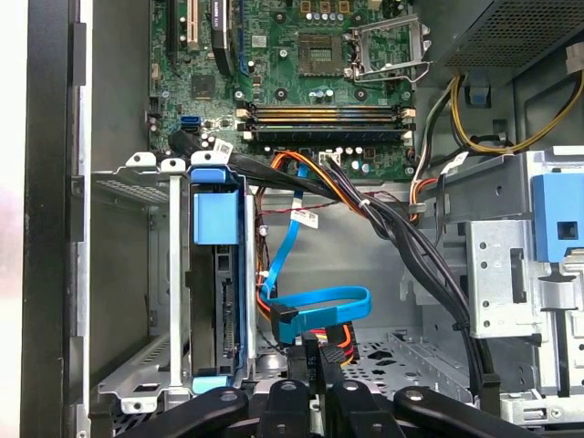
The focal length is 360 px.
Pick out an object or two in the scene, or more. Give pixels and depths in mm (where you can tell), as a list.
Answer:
- blue ribbon cable [319,318]
- disk [219,273]: 188 mm

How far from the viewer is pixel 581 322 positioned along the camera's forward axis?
0.19 m

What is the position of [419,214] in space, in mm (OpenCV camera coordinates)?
(110, -8, 309)

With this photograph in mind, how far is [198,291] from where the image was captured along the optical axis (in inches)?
7.36

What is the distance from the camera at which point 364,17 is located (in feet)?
1.12

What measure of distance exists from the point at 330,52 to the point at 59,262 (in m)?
0.29

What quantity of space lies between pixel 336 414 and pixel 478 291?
0.379ft

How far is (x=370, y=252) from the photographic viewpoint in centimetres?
34.9

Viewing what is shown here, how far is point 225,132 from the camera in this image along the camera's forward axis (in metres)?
0.33

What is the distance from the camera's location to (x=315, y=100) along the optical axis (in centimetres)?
33.5

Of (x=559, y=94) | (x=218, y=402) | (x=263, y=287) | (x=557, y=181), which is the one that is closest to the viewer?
(x=218, y=402)

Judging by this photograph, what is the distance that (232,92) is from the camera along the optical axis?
332 mm

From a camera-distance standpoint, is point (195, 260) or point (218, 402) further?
point (195, 260)

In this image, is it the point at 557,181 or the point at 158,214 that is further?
the point at 158,214

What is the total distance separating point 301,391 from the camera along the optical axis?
0.370 feet

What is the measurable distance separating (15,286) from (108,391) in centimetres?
6.6

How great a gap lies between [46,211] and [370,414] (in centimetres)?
16.1

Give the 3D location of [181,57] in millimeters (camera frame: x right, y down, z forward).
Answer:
(-101, -153, 331)
